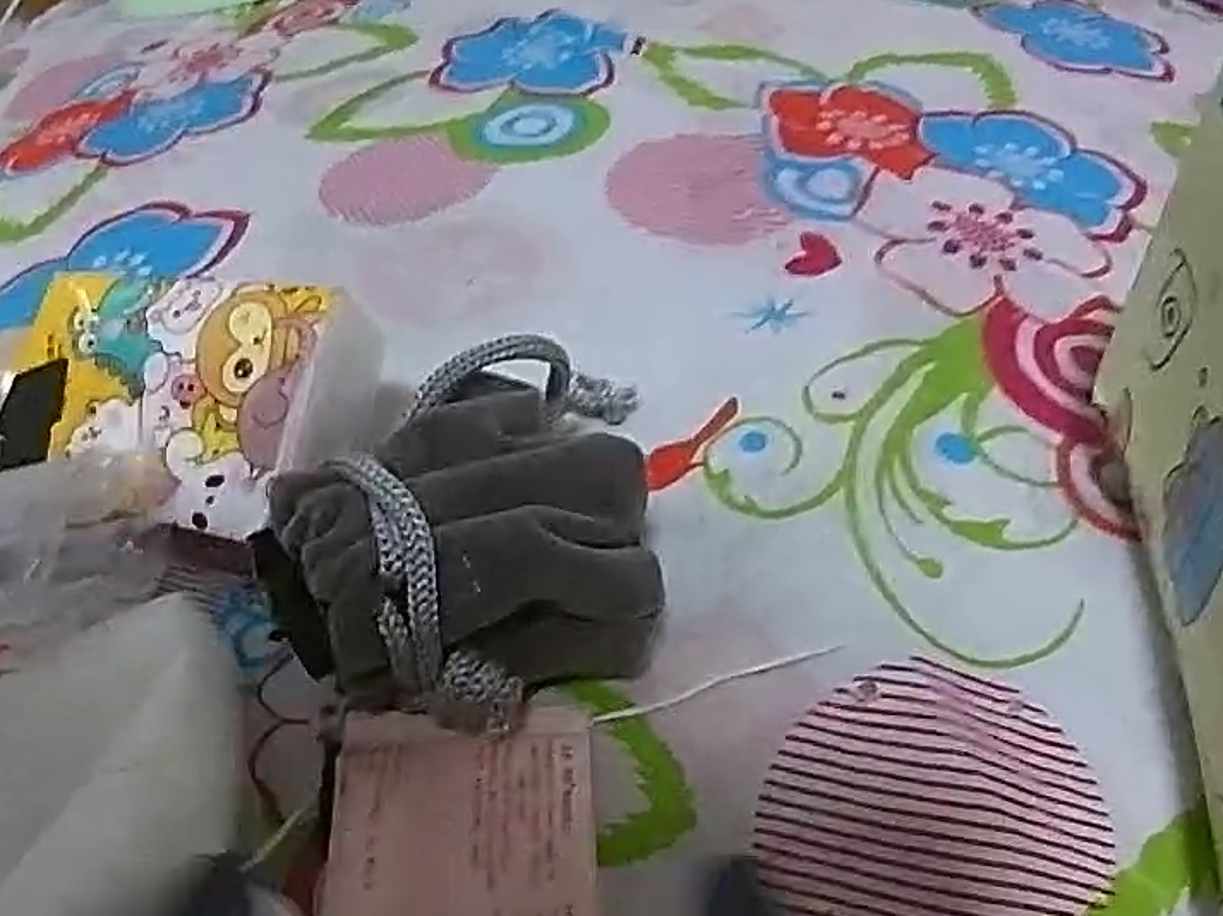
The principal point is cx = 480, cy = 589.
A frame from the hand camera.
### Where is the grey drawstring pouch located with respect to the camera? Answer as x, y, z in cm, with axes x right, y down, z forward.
[-0.1, -0.8, 15.0]

